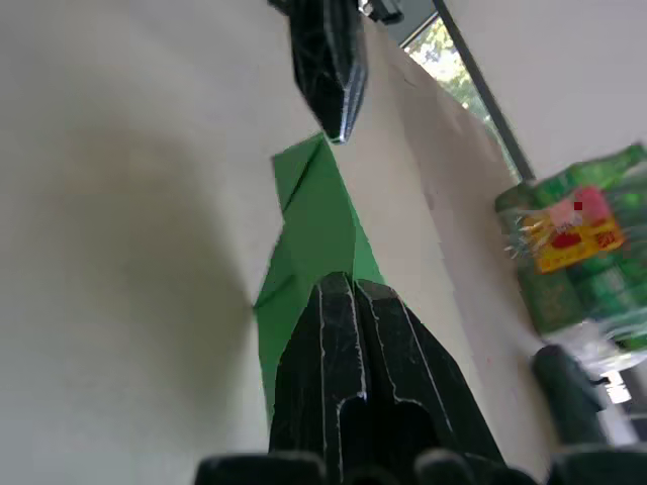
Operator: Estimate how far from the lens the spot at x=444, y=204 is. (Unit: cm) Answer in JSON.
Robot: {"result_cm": 40.8}
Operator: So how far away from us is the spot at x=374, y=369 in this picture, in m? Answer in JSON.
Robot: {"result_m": 0.064}
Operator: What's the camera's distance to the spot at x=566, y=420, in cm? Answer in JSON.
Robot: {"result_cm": 33.4}
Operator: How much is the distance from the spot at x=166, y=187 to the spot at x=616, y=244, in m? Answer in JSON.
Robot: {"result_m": 0.435}
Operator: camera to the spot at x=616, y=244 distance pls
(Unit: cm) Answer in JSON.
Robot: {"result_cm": 40.0}
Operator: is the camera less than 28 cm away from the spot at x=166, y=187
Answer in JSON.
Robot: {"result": true}
